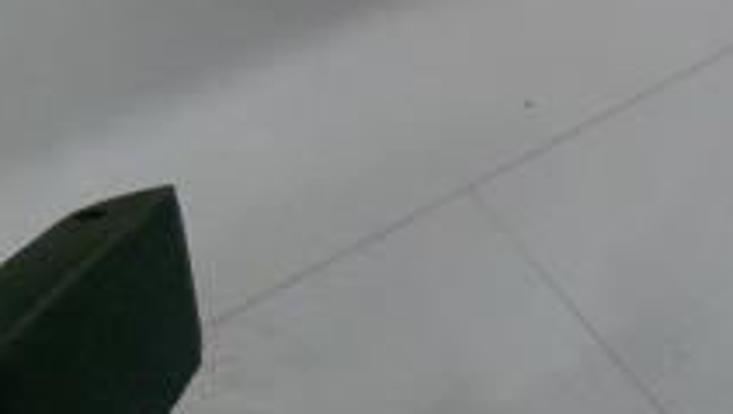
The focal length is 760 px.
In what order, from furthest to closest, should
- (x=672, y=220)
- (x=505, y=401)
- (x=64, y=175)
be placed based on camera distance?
(x=64, y=175), (x=672, y=220), (x=505, y=401)

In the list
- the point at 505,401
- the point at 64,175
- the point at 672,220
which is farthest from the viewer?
the point at 64,175

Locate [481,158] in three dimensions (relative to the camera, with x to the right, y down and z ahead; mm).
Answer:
(27, -11, 175)

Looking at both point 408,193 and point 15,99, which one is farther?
point 15,99

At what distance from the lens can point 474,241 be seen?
16.0cm

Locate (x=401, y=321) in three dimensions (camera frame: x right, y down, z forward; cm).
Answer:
(0.7, 2.3, 15.0)

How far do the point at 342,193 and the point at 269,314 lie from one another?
0.110 ft

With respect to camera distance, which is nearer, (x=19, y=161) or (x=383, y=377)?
(x=383, y=377)

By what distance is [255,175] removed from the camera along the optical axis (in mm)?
177

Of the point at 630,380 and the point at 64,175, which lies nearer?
the point at 630,380

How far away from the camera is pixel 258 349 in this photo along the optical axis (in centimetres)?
14.9

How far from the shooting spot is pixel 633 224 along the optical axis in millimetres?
160

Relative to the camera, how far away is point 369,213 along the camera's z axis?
167 mm

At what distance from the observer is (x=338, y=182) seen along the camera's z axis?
0.173m

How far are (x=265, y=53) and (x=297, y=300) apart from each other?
0.246 feet

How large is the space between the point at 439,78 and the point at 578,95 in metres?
0.035

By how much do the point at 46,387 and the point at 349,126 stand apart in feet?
0.399

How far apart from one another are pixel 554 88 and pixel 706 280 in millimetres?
63

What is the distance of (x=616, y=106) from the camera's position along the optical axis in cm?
18.2

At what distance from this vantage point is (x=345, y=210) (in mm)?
168

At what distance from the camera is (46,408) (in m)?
0.069

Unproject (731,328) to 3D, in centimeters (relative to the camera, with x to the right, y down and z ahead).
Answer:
(7.4, 2.4, 14.3)
